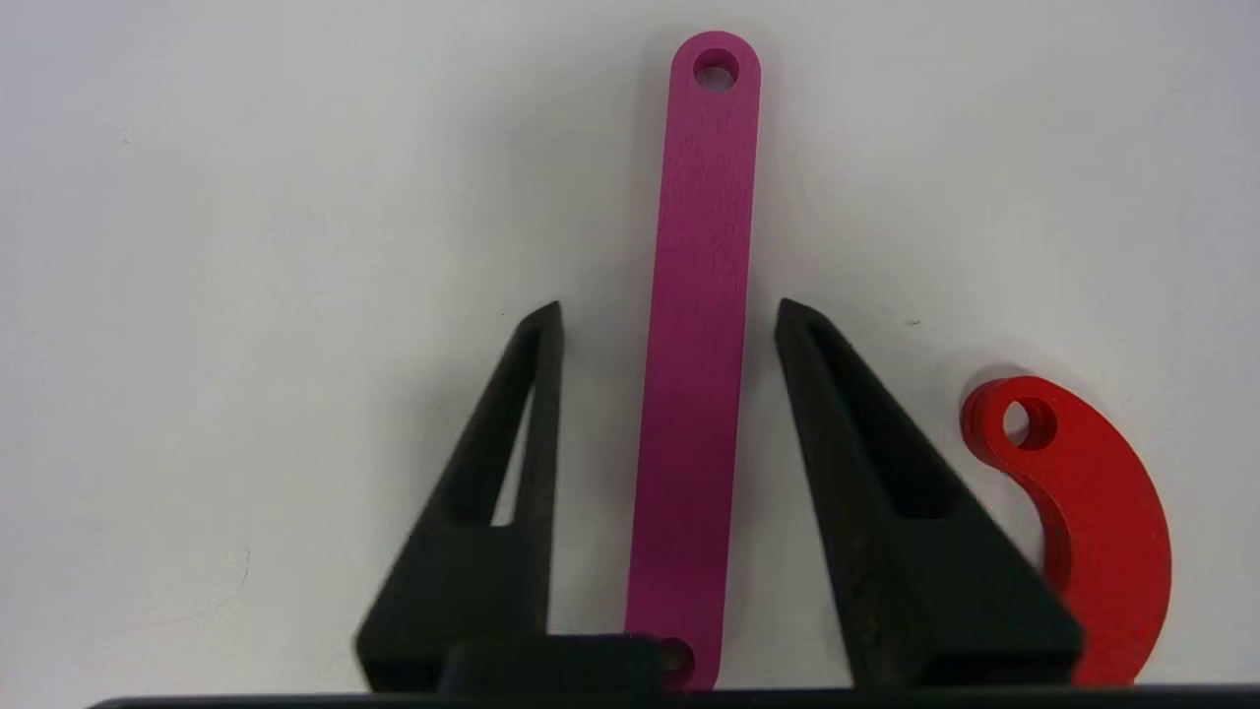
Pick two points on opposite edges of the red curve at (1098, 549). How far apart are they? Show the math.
Real span ≈ 5.5 cm
Edges: (1020, 376), (1148, 659)
Span in the image = √((1148 − 1020)² + (659 − 376)²) = 311 px
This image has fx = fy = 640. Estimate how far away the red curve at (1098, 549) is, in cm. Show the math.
Depth = focal length × real span ÷ span in the image = 640 × 5.5 ÷ 311 = 11.3 cm
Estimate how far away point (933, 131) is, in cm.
13.4
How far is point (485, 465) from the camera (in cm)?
8.9
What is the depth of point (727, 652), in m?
0.122
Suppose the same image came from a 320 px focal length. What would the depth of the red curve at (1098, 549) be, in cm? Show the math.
Depth = focal length × real span ÷ span in the image = 320 × 5.5 ÷ 311 = 5.7 cm
